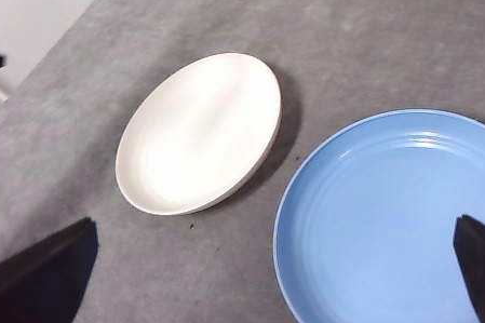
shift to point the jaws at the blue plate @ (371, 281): right by 7.0 centimetres, down by 17.2 centimetres
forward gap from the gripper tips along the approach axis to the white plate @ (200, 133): 38.4 centimetres
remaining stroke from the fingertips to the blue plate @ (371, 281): 18.6 centimetres
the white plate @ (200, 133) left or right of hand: left
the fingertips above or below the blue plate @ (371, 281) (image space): above
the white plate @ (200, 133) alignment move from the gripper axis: left by 8.2 centimetres, down by 13.9 centimetres
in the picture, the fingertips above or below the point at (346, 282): above
